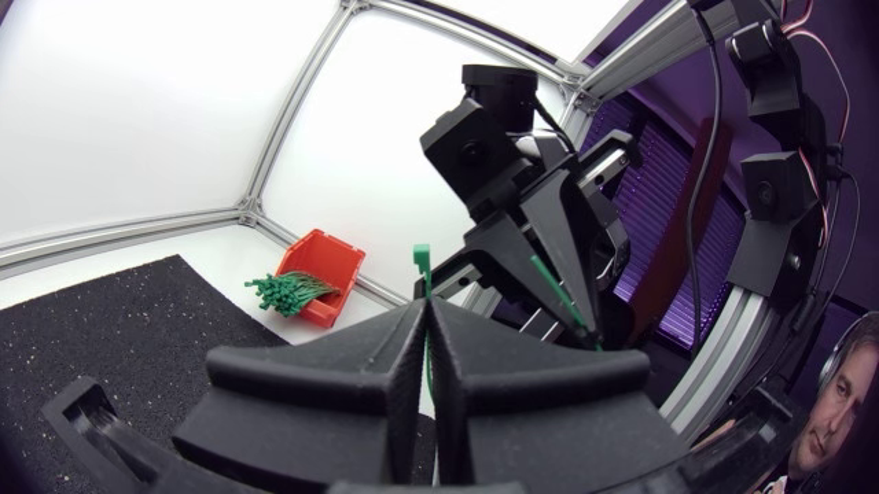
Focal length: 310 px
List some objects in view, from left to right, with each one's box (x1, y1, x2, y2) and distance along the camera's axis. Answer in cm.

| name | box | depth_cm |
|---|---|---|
| red plastic bin | [276, 229, 365, 328] | 73.0 |
| purple window blind | [584, 96, 744, 349] | 232.2 |

